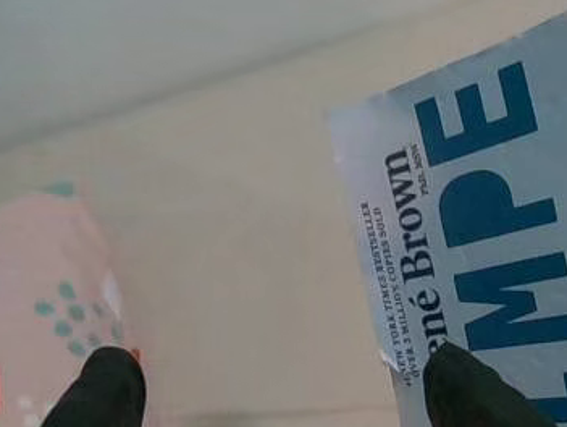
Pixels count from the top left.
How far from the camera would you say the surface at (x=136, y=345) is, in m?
0.536 metres
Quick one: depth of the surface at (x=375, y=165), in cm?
25.8 centimetres
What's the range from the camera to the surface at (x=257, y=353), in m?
0.516 metres
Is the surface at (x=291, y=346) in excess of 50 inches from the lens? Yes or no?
no
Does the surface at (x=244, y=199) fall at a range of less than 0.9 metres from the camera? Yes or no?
yes
